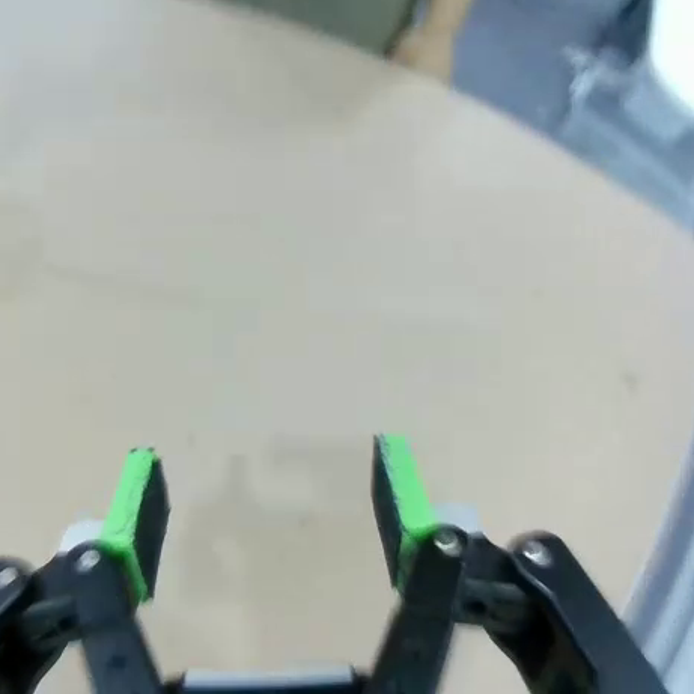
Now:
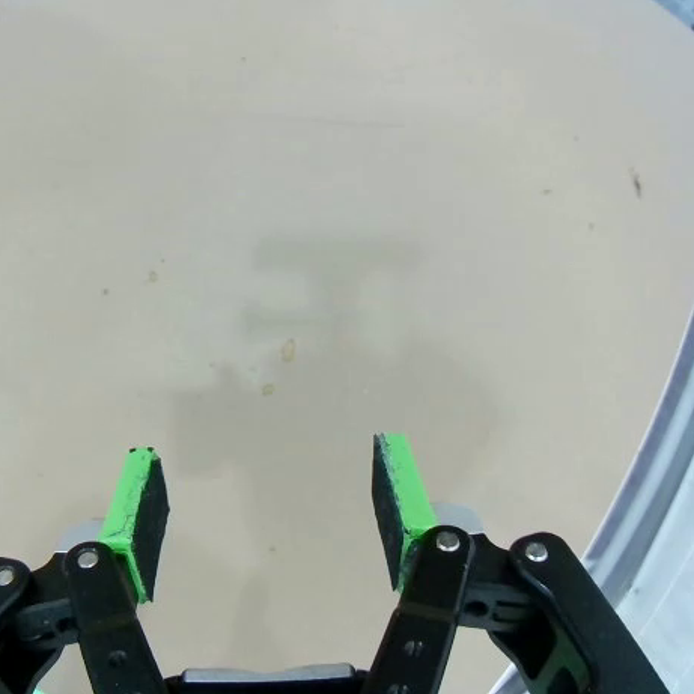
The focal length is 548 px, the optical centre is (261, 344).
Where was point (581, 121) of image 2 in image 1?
[581, 325]
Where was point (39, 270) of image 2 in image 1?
[89, 418]
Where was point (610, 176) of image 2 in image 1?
[604, 374]
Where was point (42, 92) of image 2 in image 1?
[113, 258]
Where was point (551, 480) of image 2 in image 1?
hidden
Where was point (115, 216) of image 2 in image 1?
[165, 381]
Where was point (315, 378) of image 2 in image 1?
[327, 547]
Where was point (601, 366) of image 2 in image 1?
[589, 545]
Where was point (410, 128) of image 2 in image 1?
[430, 331]
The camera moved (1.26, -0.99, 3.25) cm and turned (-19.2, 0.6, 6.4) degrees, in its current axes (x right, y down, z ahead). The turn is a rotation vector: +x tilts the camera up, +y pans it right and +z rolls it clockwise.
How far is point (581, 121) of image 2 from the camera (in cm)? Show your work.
Match in image 1: (581, 325)
Lens distortion: too large to triangulate
Depth by eye ≈ 25.1 cm
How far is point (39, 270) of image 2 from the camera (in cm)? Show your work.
Match in image 1: (89, 418)
Lens distortion: too large to triangulate
Depth by eye ≈ 26.8 cm
